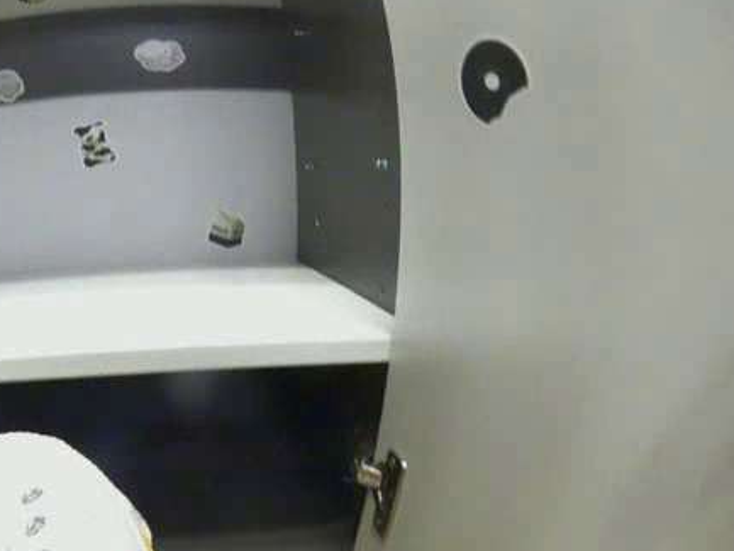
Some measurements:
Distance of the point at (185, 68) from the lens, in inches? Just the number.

20.0

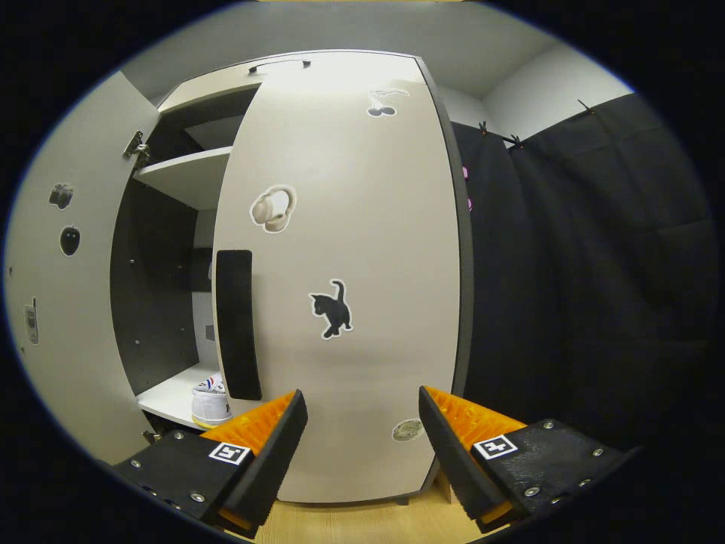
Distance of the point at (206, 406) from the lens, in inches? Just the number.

9.6

